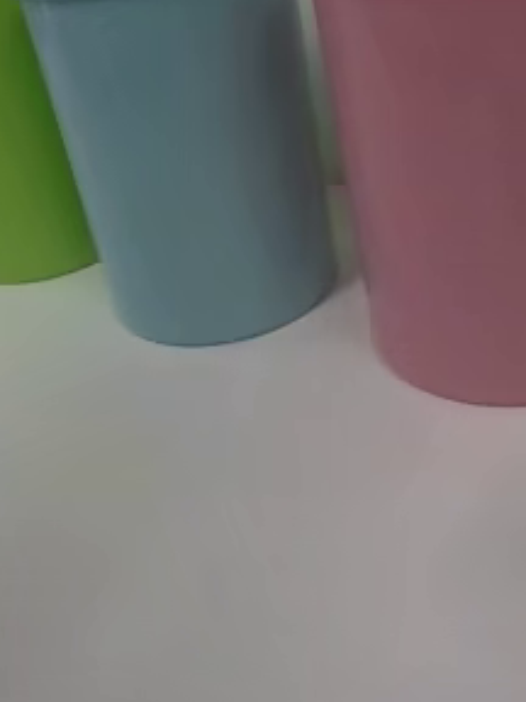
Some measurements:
camera-nearest of the surface at (52, 237) and the surface at (315, 559) - The surface at (315, 559)
the surface at (471, 52) distance to camera - 38 cm
camera-nearest of the surface at (237, 486) and the surface at (410, 64) - The surface at (410, 64)
